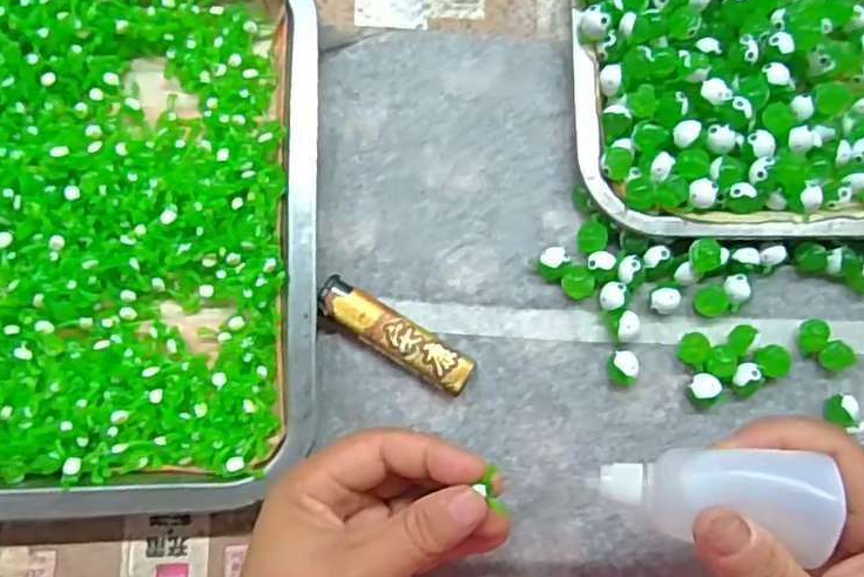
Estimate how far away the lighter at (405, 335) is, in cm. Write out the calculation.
Endpoints: (319, 289), (467, 382)
True span: about 8.4 cm
Apparent span = sqrt((467 - 319)^2 + (382 - 289)^2) = 175 px
Focal length: about 700 px
Depth = focal length * true span / apparent span = 700 * 8.4 / 175 = 33.6 cm
